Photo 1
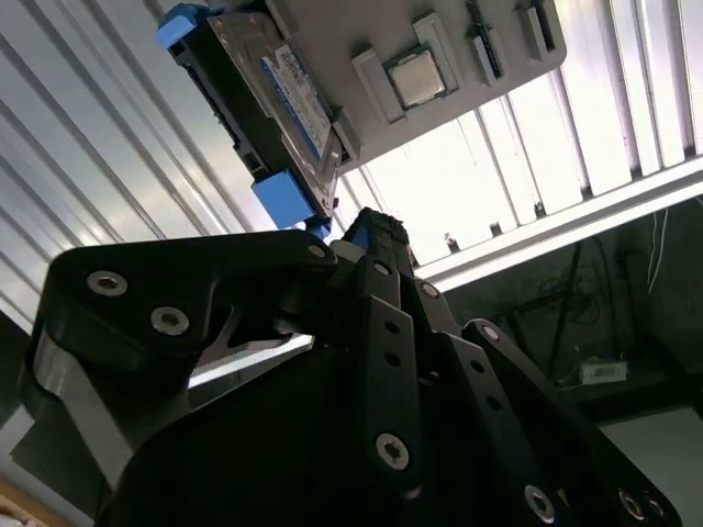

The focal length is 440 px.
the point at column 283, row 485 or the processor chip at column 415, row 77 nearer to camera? point at column 283, row 485
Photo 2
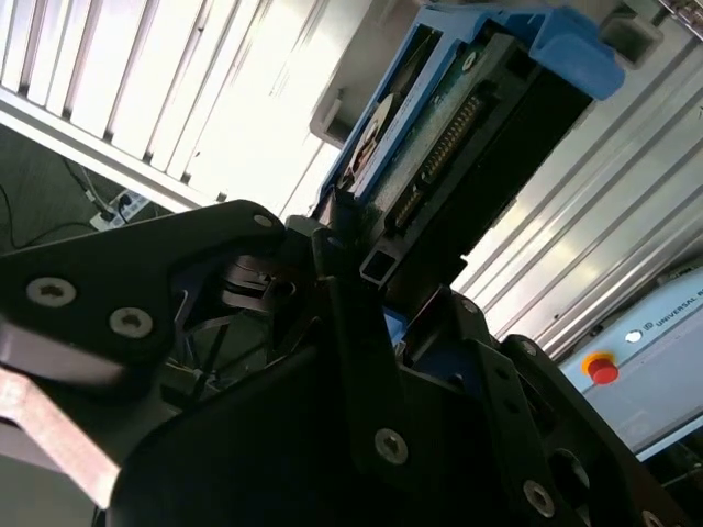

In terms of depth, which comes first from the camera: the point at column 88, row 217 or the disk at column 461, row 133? disk at column 461, row 133
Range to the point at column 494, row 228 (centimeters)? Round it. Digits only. 46
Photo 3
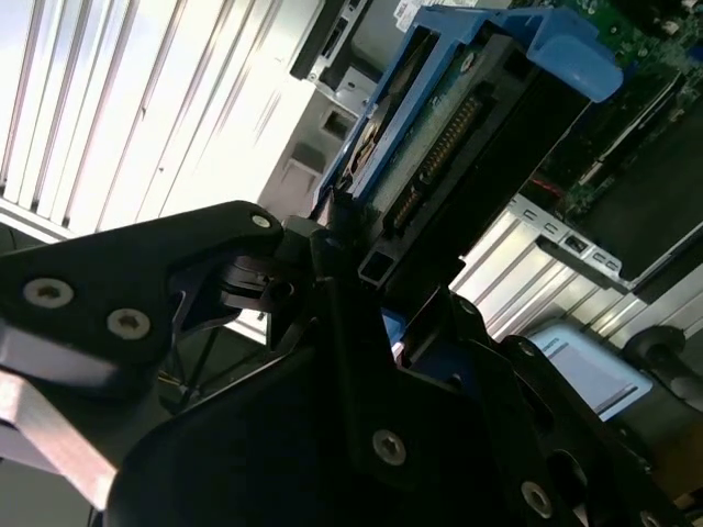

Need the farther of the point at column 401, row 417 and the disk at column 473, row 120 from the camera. disk at column 473, row 120
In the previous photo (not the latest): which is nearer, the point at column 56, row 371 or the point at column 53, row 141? point at column 56, row 371
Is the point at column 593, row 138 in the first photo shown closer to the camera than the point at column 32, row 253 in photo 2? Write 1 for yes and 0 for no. 0
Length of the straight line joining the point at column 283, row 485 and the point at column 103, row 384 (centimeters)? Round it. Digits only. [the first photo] 3
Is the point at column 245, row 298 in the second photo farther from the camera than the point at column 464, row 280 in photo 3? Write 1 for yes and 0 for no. 0
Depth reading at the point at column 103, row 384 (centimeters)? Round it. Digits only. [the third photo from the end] 7
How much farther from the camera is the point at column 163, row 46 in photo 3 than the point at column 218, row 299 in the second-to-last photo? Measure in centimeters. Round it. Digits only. 34
